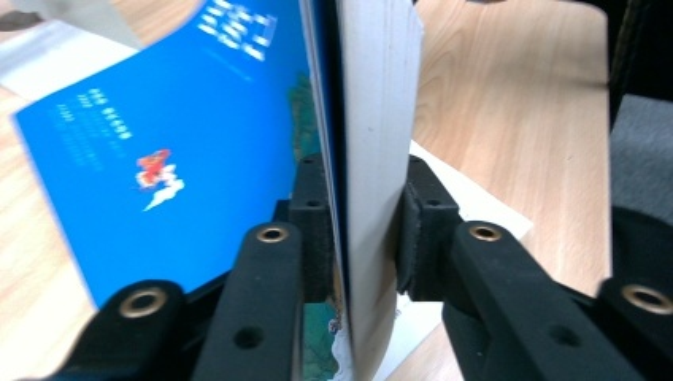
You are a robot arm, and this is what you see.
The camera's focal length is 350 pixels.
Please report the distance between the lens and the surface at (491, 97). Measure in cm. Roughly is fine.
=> around 25 centimetres
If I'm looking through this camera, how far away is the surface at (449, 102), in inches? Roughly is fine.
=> around 10 inches
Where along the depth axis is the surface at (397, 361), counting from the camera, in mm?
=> around 145 millimetres
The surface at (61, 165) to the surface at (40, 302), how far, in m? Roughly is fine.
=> around 0.08 metres
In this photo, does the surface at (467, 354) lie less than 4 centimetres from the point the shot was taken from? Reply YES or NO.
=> NO
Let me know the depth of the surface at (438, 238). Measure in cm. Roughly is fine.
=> around 8 centimetres
